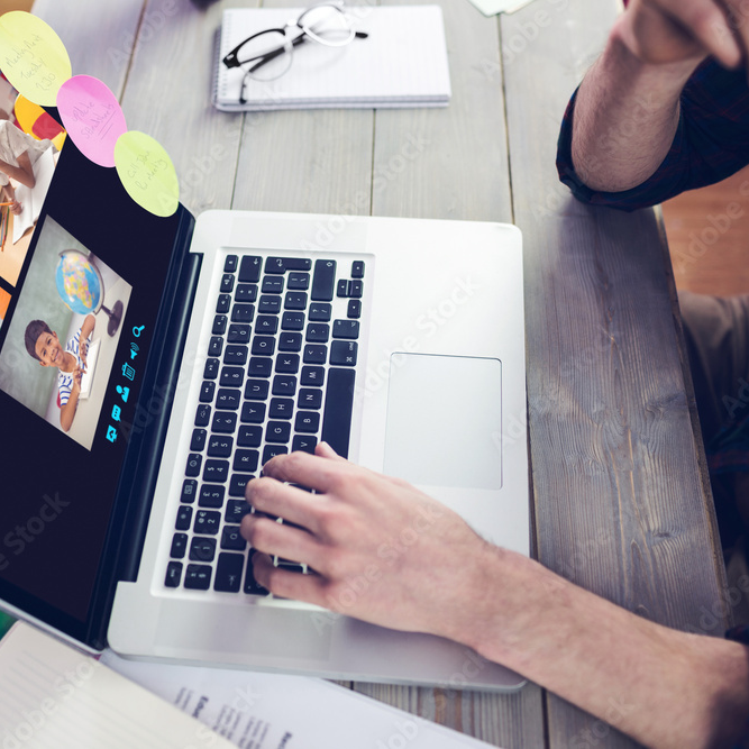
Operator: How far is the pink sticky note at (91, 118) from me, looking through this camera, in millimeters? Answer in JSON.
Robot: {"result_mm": 578}
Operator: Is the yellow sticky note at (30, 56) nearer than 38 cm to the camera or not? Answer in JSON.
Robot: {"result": false}
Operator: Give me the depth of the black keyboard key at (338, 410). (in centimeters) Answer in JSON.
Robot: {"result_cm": 59.0}
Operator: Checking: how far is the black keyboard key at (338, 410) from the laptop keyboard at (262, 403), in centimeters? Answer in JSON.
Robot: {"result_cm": 5.8}
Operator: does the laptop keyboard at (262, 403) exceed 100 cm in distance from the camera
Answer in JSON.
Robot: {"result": false}
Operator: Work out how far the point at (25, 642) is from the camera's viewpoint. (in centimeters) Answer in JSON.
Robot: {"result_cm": 53.6}
